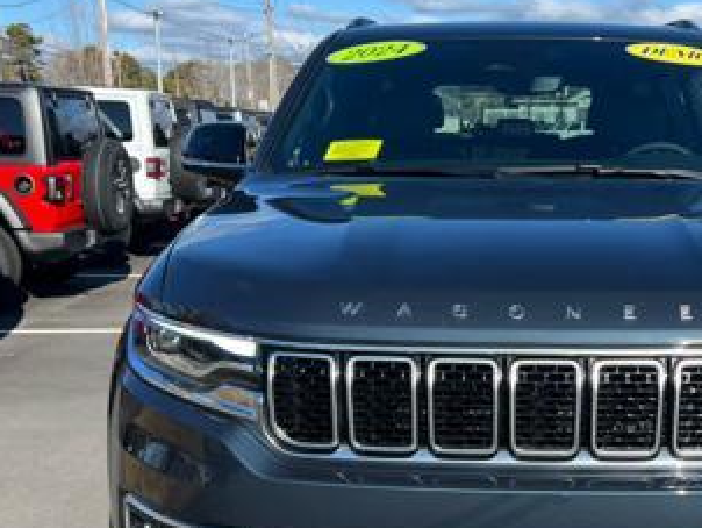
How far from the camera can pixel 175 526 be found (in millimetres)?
2122

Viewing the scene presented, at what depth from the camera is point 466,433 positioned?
200 centimetres

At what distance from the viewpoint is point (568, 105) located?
11.3ft

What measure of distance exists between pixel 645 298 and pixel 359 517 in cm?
72

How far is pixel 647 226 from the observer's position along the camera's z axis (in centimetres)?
239

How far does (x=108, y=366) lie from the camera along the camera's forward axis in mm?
7153

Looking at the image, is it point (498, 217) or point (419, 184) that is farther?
point (419, 184)

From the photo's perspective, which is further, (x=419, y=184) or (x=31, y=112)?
(x=31, y=112)

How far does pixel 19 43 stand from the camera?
220ft

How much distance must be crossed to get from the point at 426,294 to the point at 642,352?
0.45 meters

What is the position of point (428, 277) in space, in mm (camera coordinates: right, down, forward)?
(164, 29, 2096)

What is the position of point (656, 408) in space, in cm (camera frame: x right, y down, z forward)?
(61, 29, 193)

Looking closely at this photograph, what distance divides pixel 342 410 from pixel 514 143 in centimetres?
153

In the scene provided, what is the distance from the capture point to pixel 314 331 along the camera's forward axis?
6.71ft

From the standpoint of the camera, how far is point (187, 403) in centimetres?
216

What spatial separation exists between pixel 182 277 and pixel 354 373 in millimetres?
515

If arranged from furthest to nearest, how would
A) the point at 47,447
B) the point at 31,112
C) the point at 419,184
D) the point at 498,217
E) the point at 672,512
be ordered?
1. the point at 31,112
2. the point at 47,447
3. the point at 419,184
4. the point at 498,217
5. the point at 672,512

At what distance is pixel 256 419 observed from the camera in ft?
6.86

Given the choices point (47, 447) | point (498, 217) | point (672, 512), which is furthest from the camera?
point (47, 447)

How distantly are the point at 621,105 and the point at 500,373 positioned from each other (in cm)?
176

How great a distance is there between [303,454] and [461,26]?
91.1 inches

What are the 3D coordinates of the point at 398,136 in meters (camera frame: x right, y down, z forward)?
(0.16, -0.42, 3.39)

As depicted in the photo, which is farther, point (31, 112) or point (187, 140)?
point (31, 112)
